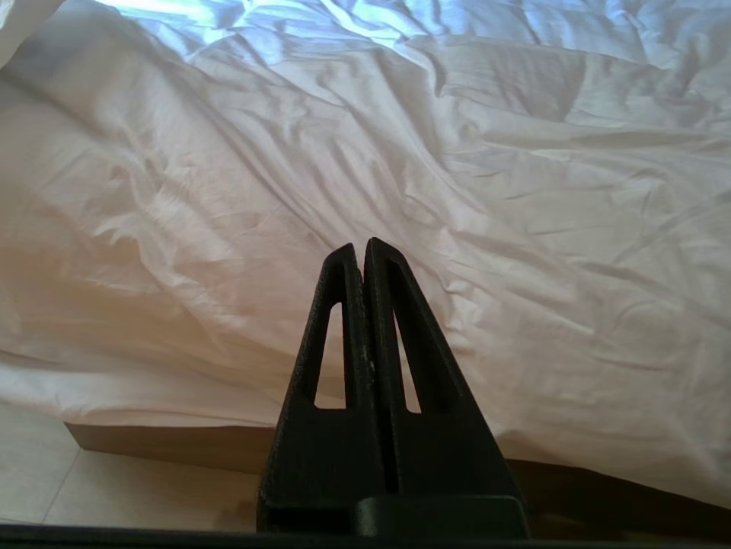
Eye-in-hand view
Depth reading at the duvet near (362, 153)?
44.4 centimetres
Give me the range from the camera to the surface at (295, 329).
38.9 centimetres
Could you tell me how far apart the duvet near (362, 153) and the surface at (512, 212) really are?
13.5 centimetres
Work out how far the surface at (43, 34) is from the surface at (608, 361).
59.7 centimetres
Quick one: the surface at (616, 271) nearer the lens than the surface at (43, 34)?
yes
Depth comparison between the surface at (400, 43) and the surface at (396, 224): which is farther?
the surface at (400, 43)
